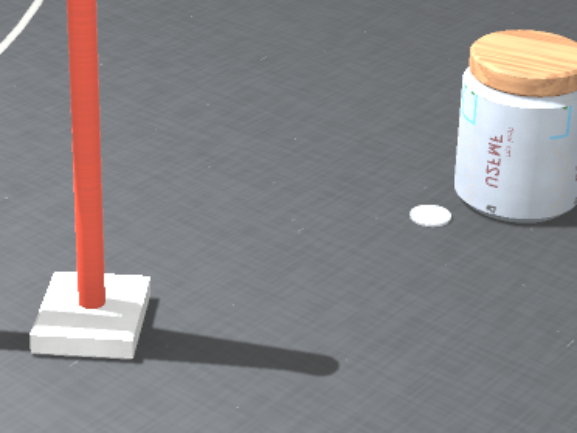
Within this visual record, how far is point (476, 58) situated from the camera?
0.92 m

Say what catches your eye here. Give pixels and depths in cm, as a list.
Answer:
- coin (430, 216): 95.0 cm
- jar (523, 126): 91.2 cm

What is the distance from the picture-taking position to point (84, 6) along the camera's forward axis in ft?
2.43

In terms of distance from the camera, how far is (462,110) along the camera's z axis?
943mm

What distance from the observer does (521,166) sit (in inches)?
36.41

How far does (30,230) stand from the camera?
0.93 meters

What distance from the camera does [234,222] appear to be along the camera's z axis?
94.1 centimetres

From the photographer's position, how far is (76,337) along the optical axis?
31.66 inches

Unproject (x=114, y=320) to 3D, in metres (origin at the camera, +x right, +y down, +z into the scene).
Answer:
(-0.092, 0.054, 0.816)

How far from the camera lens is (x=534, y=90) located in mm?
904
